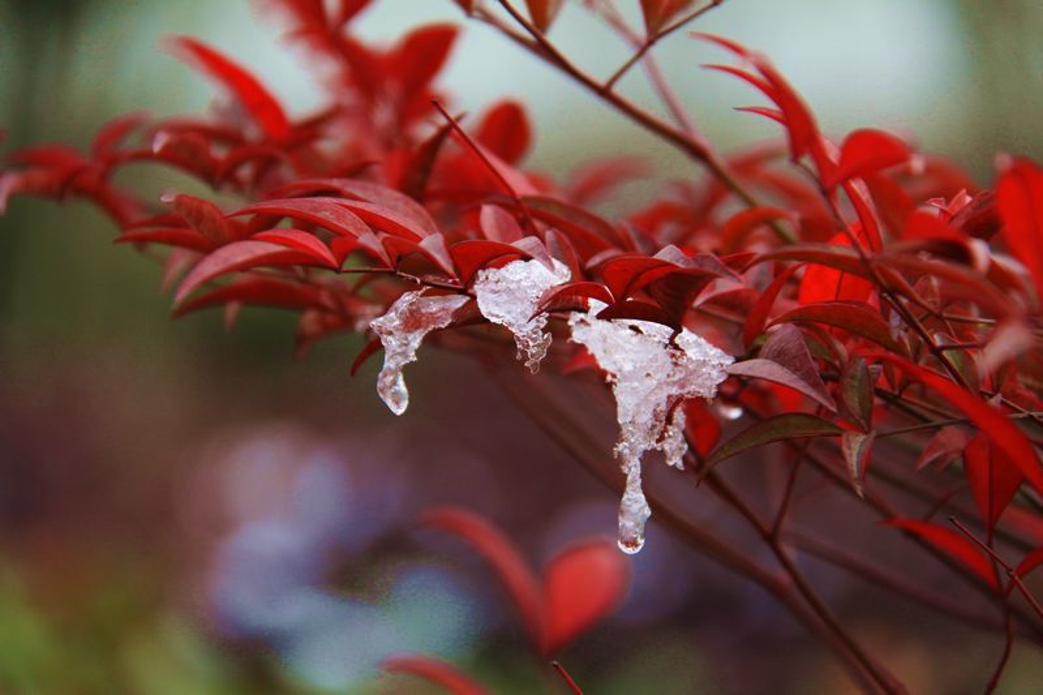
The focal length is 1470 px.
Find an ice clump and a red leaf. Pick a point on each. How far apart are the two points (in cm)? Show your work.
Ice clump: at (647, 397), depth ~ 35.3 cm
Red leaf: at (363, 194), depth ~ 36.2 cm
Offset across the image ~ 8.5 cm
Depth offset = 36.2 - 35.3 = 0.9 cm
Total distance = sqrt(offset across the image**2 + depth offset**2) = sqrt(8.5**2 + 0.9**2) = 8.5 cm
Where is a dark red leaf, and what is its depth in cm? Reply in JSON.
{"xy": [239, 262], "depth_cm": 33.5}
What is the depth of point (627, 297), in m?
0.341
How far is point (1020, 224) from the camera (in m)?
0.292
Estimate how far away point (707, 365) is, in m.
0.349
